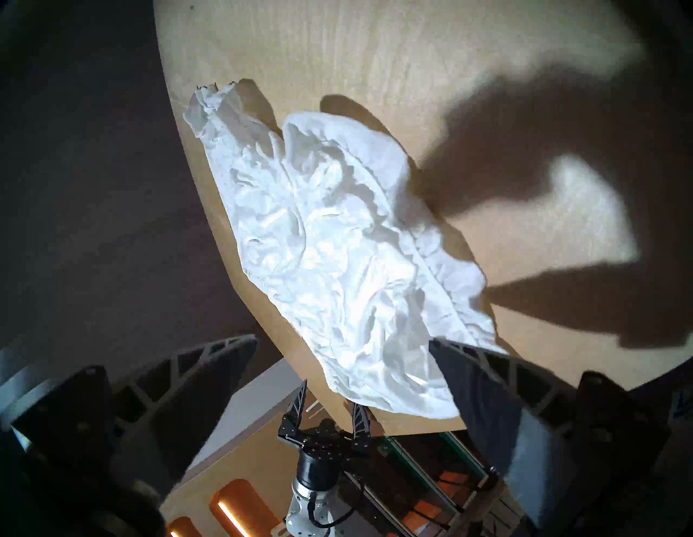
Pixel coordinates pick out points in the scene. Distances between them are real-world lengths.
Q: Compute the norm of the vector from point 252,440 to point 102,264.
A: About 1452 mm
Q: Compute the norm of the vector from point 129,363 to point 202,237.
A: About 1054 mm
Q: Compute the norm of the vector from point 283,30 to point 249,234.
A: About 268 mm
Q: Depth estimate for point 129,363, please.
A: About 1501 mm
Q: Need to know the nearer one: point 102,264 or point 202,237.
A: Point 102,264
